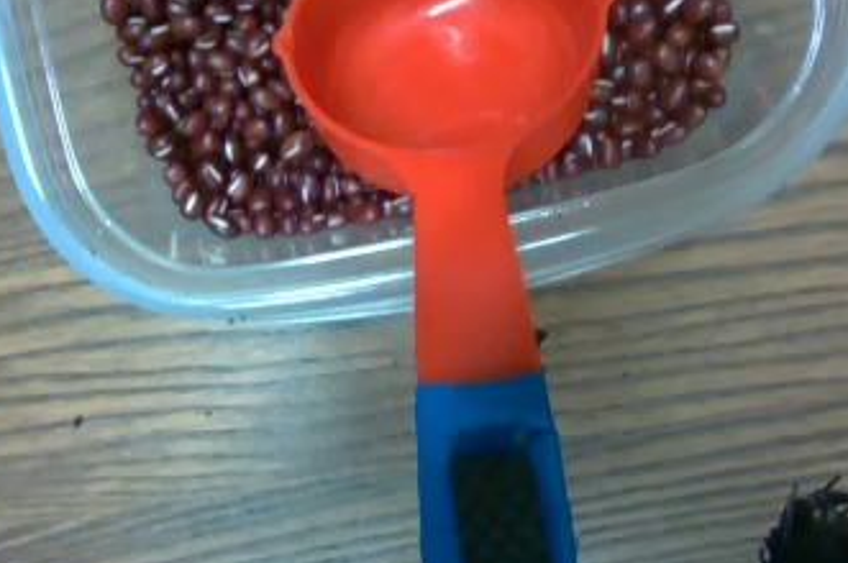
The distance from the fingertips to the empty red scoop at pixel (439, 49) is 11.9 centimeters.
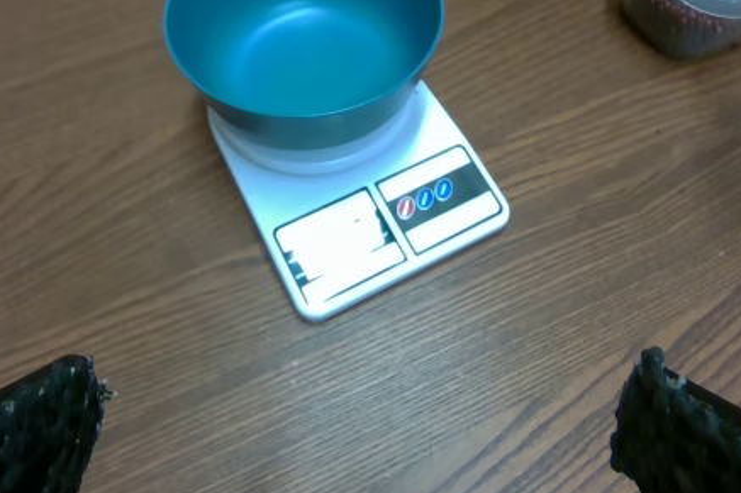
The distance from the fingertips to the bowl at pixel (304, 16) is 35.1 centimeters.
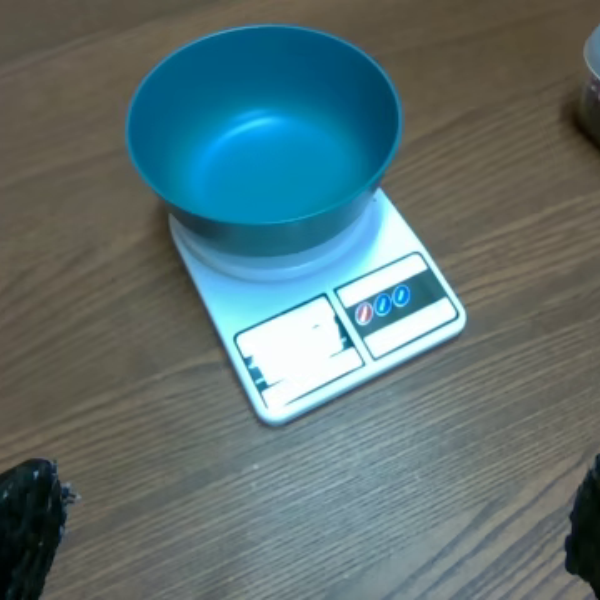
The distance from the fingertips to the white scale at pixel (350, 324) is 26.0 centimeters.
